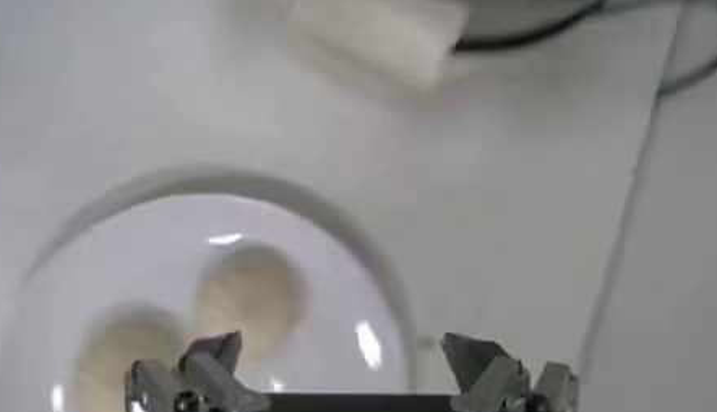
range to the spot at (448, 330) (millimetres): 444
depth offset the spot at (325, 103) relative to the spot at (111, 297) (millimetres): 58
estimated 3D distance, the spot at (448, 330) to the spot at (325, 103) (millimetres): 212
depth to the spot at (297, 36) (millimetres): 405
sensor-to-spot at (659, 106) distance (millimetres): 511
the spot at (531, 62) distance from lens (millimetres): 482
